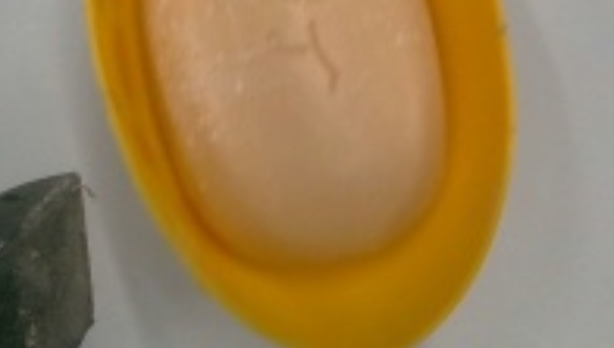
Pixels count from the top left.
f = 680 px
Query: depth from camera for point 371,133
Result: around 13.5 cm
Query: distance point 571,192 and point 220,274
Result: around 10.0 cm
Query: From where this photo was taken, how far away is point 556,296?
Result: around 17.5 cm
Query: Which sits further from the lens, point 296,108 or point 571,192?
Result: point 571,192
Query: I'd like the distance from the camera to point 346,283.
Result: around 14.3 cm
